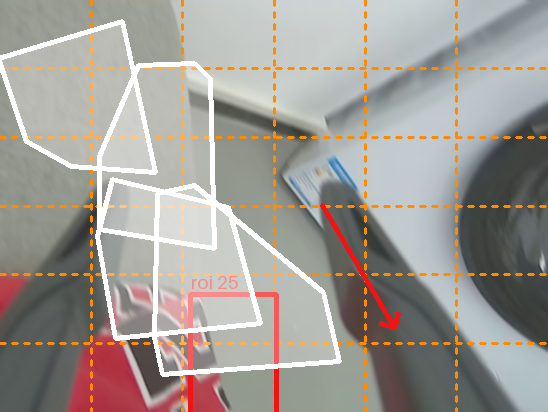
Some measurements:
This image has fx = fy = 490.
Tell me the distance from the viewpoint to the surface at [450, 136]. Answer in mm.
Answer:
648
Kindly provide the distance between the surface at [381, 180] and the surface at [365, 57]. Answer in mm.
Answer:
179
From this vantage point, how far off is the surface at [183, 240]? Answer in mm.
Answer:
287
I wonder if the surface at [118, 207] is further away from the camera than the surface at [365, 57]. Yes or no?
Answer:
no
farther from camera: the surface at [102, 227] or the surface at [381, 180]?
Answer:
surface at [381, 180]
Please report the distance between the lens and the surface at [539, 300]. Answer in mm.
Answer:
771
